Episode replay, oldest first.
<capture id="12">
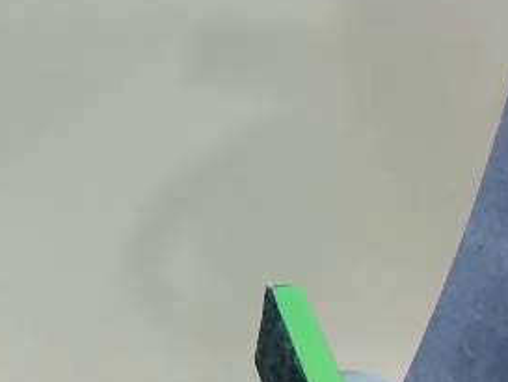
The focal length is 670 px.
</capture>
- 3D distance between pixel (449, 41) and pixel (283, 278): 17.8 cm
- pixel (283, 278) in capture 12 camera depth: 40.3 cm
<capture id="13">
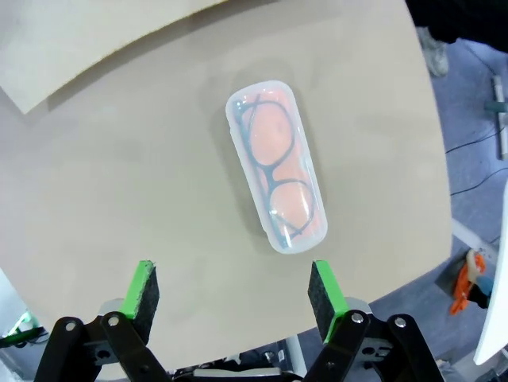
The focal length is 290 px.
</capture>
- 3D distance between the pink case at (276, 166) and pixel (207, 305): 18.3 cm
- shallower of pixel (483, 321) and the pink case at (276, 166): The pink case at (276, 166)
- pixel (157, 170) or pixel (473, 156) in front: Pixel (157, 170)
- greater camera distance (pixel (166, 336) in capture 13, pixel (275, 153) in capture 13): Pixel (166, 336) in capture 13
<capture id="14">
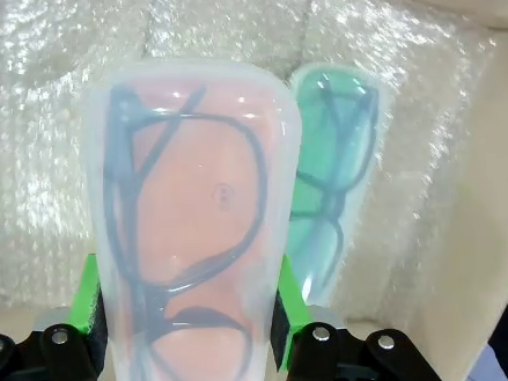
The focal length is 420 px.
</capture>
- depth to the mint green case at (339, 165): 23.6 cm
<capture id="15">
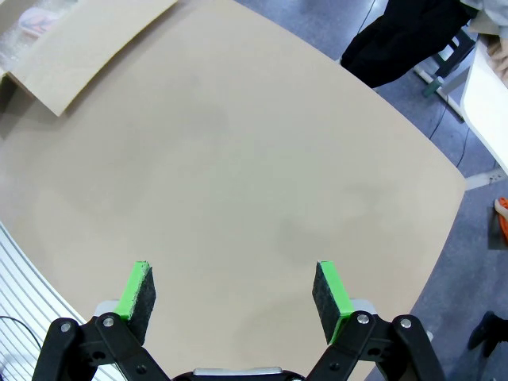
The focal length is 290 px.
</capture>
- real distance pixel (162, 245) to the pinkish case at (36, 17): 60.1 cm
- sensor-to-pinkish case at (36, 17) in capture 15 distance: 41.5 cm
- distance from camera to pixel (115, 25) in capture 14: 20.7 cm
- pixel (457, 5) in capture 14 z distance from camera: 20.9 cm
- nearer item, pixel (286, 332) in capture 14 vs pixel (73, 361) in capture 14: Pixel (73, 361) in capture 14
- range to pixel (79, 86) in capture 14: 21.6 cm
